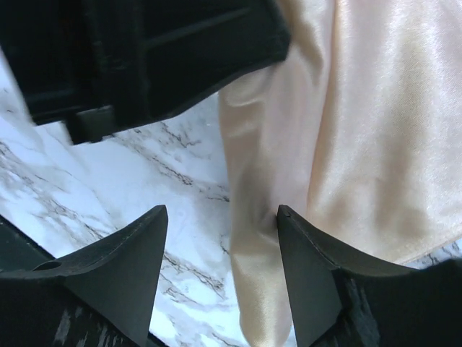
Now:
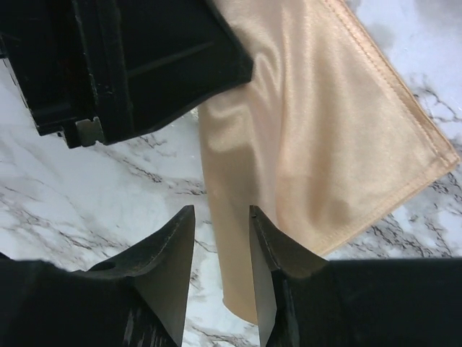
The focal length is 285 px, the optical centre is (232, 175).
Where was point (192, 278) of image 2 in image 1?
[215, 286]
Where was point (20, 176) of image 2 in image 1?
[49, 166]
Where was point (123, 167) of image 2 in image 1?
[153, 165]
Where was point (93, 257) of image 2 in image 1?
hidden
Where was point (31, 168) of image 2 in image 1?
[60, 158]
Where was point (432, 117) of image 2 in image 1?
out of view
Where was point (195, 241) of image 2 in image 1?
[223, 250]
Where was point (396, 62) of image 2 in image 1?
out of view
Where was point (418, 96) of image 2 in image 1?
out of view
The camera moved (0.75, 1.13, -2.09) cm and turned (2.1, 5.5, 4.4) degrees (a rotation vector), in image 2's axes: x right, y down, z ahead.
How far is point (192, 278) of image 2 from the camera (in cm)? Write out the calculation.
Match in image 1: (215, 286)
Lens distortion: small
With the camera's turn undone = (215, 286) rotated by (-2.1, -5.5, -4.4) degrees = (196, 301)
Parallax in y = 301 - 278 = 23 px
Pixels from centre = 301 - 175 = 126 px
Depth = (focal length · move down - pixels from centre · move ahead) / parallax = (285 · 1.13 - 126 · (-2.09)) / 23 = (322.05 - (-263.34)) / 23 = 585.39 / 23 = 25.5 cm
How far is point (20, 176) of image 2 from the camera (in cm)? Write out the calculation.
Match in image 1: (49, 166)
Lens distortion: small
With the camera's turn undone = (49, 166) rotated by (-2.1, -5.5, -4.4) degrees = (8, 192)
Parallax in y = 192 - 176 = 16 px
Pixels from centre = 192 - 175 = 17 px
Depth = (focal length · move down - pixels from centre · move ahead) / parallax = (285 · 1.13 - 17 · (-2.09)) / 16 = (322.05 - (-35.53)) / 16 = 357.58 / 16 = 22.3 cm
